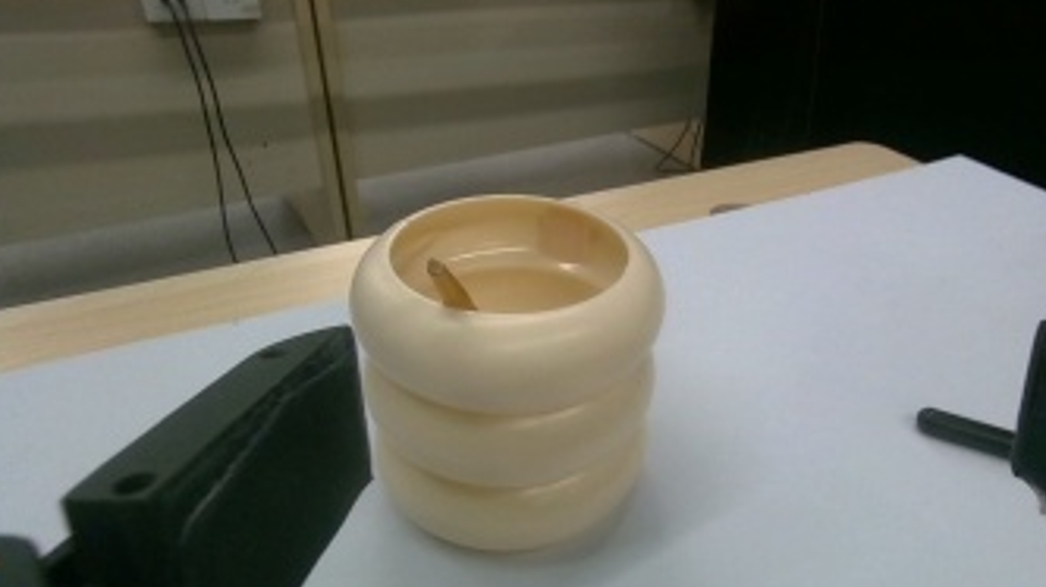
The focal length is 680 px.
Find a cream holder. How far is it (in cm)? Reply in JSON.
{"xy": [507, 387], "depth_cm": 19.3}
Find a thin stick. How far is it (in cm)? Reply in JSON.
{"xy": [453, 293], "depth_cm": 19.4}
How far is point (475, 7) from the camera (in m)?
1.44
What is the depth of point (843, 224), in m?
0.49
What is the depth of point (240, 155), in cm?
127.3
